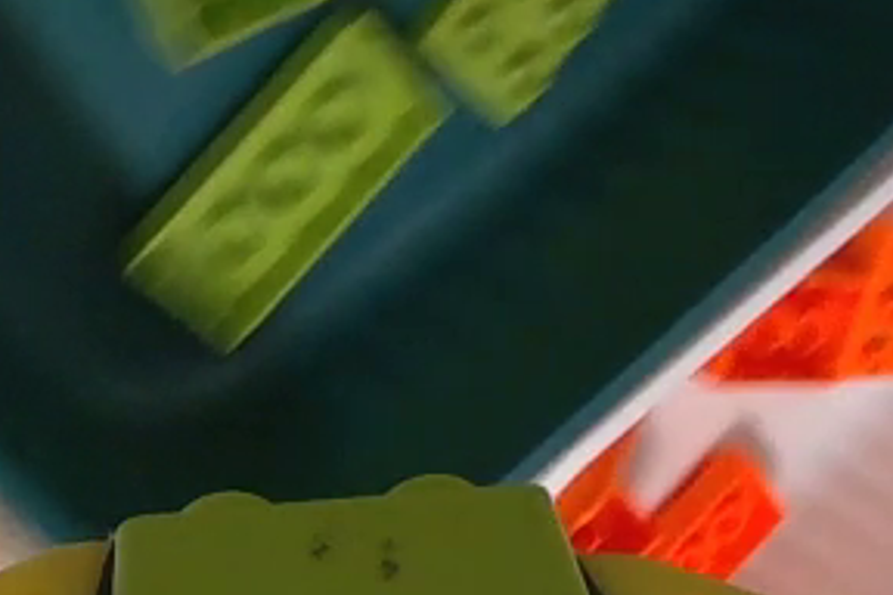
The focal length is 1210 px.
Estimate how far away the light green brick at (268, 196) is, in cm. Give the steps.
True span ≈ 7.1 cm
Opposite edges: (167, 309), (405, 47)
Span in pixels = √((405 - 167)² + (309 - 47)²) = 354 px
Depth = focal length × true span / span in pixels = 1210 × 7.1 / 354 = 24.3 cm
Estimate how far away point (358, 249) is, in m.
0.265
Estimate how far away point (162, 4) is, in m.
0.208
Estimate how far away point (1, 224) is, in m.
0.227
